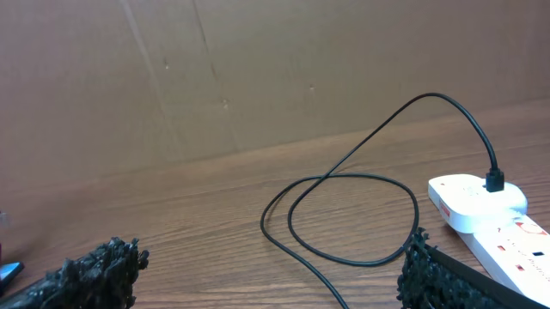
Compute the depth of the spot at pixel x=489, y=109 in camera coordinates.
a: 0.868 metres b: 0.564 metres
b

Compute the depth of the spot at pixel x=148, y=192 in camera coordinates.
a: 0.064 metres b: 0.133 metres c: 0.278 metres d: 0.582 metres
d

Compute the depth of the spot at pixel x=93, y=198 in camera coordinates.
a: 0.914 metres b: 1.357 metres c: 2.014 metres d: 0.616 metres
d

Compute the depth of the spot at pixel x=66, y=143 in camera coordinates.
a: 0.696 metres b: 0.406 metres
a

